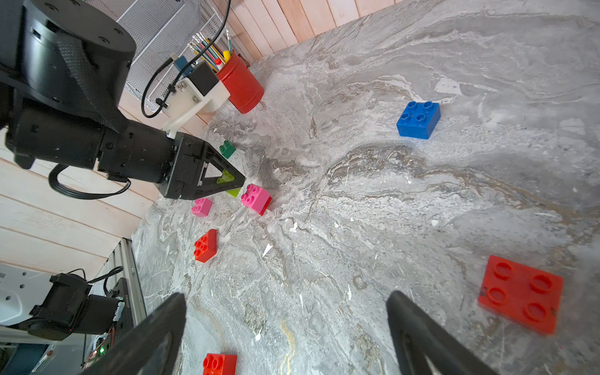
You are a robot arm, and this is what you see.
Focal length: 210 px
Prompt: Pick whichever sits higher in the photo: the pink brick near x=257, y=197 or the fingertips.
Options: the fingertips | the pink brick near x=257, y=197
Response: the pink brick near x=257, y=197

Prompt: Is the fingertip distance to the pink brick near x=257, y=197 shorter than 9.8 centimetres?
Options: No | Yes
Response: No

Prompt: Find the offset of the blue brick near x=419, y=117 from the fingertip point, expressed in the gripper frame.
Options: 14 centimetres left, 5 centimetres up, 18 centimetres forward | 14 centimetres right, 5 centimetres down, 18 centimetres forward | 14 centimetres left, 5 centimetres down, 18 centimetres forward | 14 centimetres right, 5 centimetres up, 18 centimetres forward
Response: 14 centimetres right, 5 centimetres up, 18 centimetres forward

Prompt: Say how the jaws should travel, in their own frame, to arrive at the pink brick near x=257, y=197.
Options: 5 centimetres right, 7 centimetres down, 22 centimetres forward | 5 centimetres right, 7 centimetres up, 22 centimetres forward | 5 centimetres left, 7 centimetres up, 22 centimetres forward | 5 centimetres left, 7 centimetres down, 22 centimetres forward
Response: 5 centimetres left, 7 centimetres down, 22 centimetres forward

